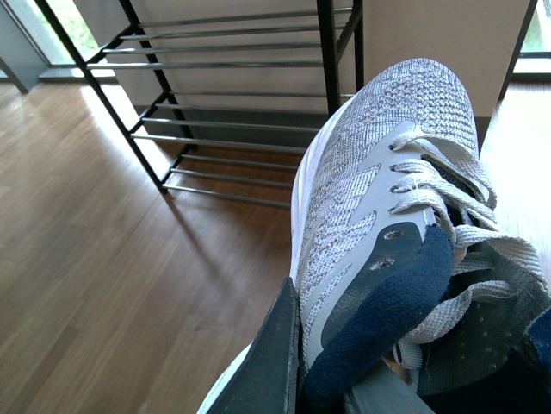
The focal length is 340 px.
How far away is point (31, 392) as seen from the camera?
70.4 cm

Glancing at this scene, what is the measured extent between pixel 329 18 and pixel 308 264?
0.480 m

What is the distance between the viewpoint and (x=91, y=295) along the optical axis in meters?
0.820

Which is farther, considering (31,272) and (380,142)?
(31,272)

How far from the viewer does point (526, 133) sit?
0.824 m

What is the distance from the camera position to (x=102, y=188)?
107.8 cm

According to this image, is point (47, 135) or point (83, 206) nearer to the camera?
point (83, 206)

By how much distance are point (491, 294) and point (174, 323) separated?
2.356ft

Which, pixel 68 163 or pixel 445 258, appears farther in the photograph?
pixel 68 163

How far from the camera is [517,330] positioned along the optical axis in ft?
0.310

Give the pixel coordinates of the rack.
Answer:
[233, 60]

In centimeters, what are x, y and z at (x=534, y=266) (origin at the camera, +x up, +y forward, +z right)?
(-1.5, 9.4, 7.1)

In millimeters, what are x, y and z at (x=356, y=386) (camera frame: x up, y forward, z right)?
(-31, 61, 14)

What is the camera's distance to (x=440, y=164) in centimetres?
11.0

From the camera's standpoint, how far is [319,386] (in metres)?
0.064

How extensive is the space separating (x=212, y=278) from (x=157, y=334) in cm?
16.1

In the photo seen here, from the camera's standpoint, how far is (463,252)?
0.327ft

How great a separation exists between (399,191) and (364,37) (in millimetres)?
636
